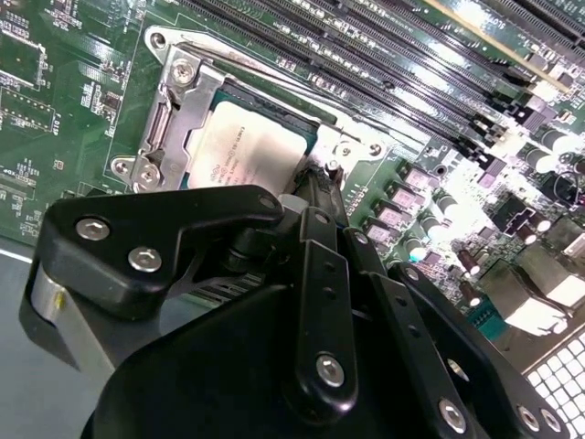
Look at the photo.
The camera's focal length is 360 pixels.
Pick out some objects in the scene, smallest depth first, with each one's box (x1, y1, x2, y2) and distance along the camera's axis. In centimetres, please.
1. black memory slot: [312, 0, 495, 100]; 12.7 cm
2. black memory slot: [482, 0, 585, 65]; 12.8 cm
3. black memory slot: [266, 0, 494, 102]; 13.1 cm
4. black memory slot: [379, 0, 516, 88]; 13.2 cm
5. black memory slot: [248, 0, 476, 125]; 13.3 cm
6. green motherboard: [0, 0, 585, 337]; 13.9 cm
7. black memory slot: [178, 0, 460, 146]; 14.0 cm
8. cylindrical capacitor: [541, 129, 582, 155]; 14.4 cm
9. cylindrical capacitor: [525, 148, 558, 174]; 14.9 cm
10. cylindrical capacitor: [574, 158, 585, 176]; 15.8 cm
11. cylindrical capacitor: [437, 195, 461, 221]; 16.1 cm
12. cylindrical capacitor: [528, 212, 552, 232]; 16.1 cm
13. cylindrical capacitor: [516, 225, 537, 245]; 16.4 cm
14. cylindrical capacitor: [420, 216, 445, 241]; 16.5 cm
15. cylindrical capacitor: [404, 238, 427, 262]; 17.2 cm
16. cylindrical capacitor: [457, 250, 480, 275]; 17.7 cm
17. cylindrical capacitor: [459, 281, 482, 307]; 18.7 cm

